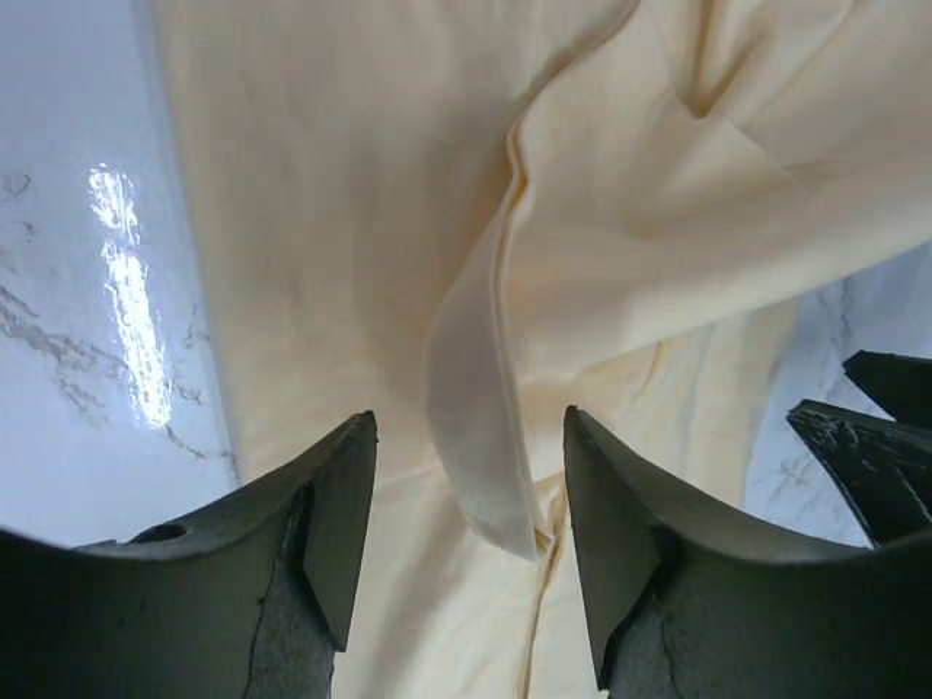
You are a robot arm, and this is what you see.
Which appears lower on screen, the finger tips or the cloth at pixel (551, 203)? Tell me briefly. The finger tips are lower in the picture.
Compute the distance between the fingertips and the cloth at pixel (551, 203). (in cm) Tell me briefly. Looks like 8.5 centimetres.
